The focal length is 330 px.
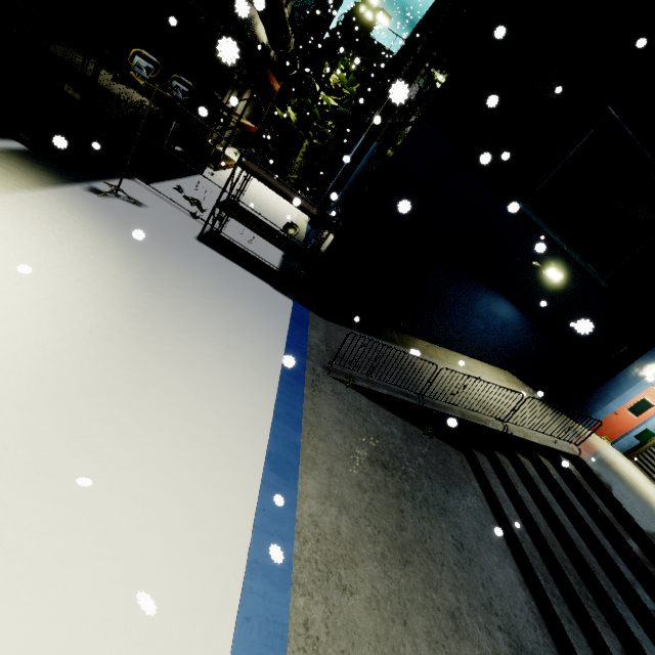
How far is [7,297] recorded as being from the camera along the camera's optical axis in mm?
3697

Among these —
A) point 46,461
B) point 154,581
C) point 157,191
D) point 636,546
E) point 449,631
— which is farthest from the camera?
point 157,191

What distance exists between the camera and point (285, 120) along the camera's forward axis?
21469mm

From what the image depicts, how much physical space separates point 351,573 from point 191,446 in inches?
89.9

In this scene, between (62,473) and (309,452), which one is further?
(309,452)

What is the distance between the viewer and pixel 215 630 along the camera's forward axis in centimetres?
259

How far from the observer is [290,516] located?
3.74 meters

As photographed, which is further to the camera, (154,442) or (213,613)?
(154,442)

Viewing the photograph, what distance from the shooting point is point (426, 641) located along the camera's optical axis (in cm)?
359

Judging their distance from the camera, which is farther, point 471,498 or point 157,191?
point 157,191

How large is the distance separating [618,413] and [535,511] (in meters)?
8.23

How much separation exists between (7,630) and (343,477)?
3.51m

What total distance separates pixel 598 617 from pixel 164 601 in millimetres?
6469

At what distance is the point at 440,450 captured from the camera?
716 cm

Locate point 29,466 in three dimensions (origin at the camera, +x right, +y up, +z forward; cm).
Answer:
(-243, -113, 267)

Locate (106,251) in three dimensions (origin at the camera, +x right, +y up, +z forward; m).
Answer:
(-3.65, 1.26, 5.42)

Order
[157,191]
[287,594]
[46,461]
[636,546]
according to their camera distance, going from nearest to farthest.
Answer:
[46,461] → [287,594] → [636,546] → [157,191]

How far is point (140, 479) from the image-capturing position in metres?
3.09

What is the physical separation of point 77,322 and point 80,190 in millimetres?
3938

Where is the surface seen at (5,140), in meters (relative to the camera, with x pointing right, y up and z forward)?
(-6.02, 3.49, 6.12)

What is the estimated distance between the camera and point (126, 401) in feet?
11.8

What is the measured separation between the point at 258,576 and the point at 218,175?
1464 cm

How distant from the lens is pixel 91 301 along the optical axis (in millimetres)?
4406
